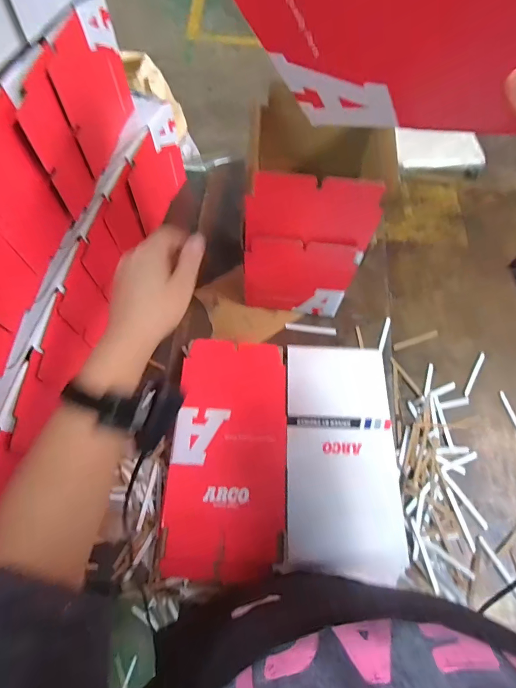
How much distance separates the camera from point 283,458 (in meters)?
0.54

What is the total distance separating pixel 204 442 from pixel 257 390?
118 mm

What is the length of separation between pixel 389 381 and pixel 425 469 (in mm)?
150

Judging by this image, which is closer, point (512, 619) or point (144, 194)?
point (512, 619)

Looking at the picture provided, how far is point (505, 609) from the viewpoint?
19.34 inches

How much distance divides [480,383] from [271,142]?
549 mm

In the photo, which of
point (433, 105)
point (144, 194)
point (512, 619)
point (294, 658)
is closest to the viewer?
point (294, 658)

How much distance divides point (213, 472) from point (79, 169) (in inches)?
18.38

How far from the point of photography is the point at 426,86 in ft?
0.78

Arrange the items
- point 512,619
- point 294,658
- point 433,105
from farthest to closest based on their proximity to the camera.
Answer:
point 512,619 → point 433,105 → point 294,658

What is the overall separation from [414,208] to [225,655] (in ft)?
2.82

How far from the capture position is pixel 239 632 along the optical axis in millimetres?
439

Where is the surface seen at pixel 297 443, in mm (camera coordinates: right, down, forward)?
(62, 155, 550)

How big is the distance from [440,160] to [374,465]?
0.92 m

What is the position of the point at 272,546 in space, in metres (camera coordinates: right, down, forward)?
(0.021, 0.282, 0.494)

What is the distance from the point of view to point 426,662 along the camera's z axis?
19.6 centimetres

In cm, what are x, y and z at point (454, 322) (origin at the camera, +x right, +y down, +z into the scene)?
(37.9, -4.2, 68.5)

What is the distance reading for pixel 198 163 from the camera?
1145 millimetres

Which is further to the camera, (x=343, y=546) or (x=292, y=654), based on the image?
(x=343, y=546)

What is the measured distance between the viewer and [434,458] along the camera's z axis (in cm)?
56.5

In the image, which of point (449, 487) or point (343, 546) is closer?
point (343, 546)

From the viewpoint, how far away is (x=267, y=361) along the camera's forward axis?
60.9cm

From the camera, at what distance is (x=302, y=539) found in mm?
498
